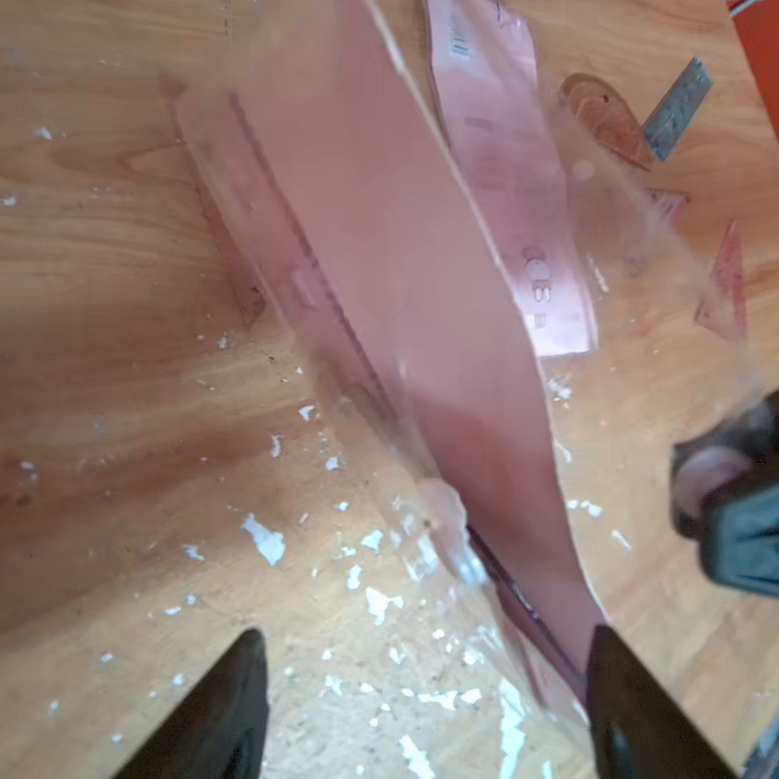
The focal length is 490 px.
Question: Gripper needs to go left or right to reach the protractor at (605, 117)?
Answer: Right.

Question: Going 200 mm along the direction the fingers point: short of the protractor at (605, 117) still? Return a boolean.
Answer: True

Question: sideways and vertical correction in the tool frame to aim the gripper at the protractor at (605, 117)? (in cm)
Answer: Right by 14.0 cm, up by 8.6 cm.

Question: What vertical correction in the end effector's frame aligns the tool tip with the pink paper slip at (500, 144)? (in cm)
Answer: Up by 7.2 cm.

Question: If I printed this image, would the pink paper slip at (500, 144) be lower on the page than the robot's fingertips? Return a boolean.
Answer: False.

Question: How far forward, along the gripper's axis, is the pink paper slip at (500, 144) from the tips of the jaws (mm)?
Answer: 256 mm.

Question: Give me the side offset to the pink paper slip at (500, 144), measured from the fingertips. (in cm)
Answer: Right by 4.9 cm.

